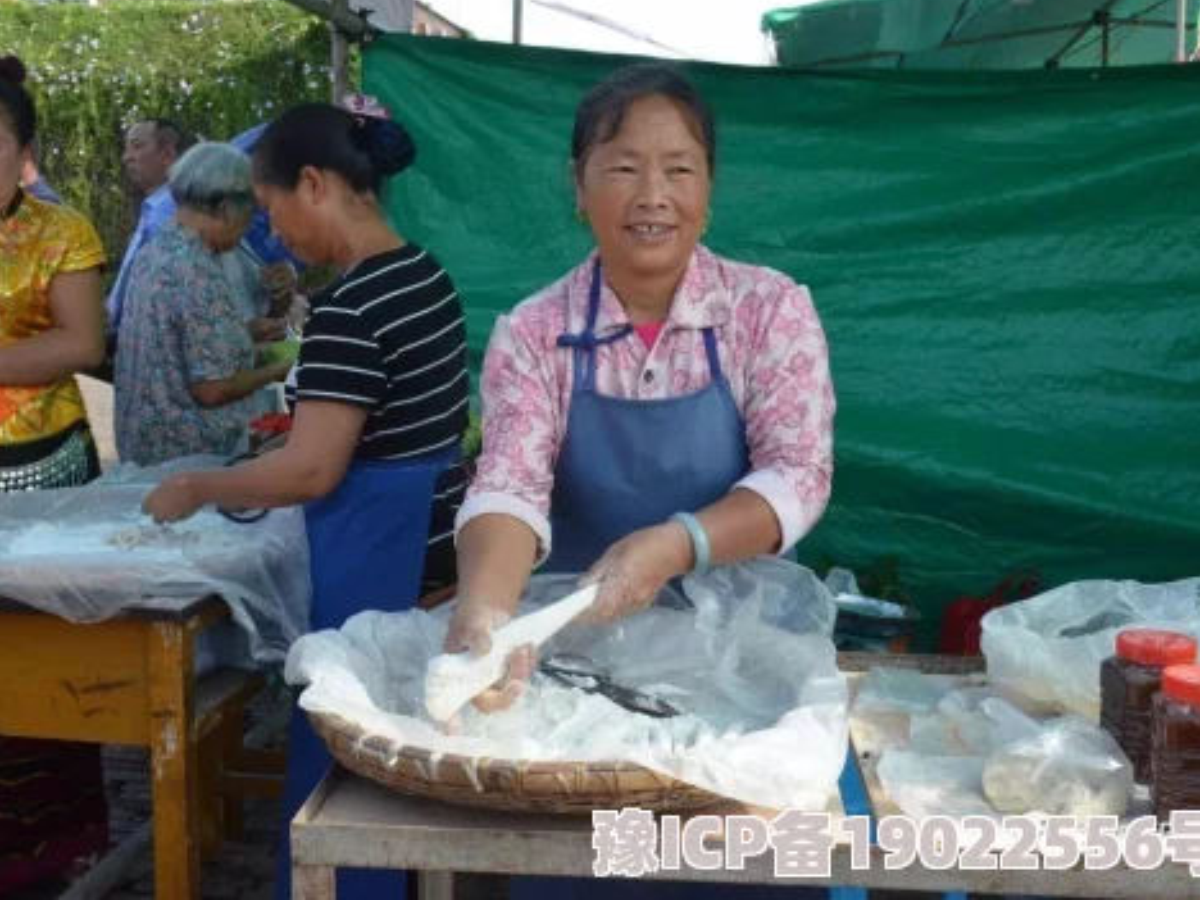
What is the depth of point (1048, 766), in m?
1.45
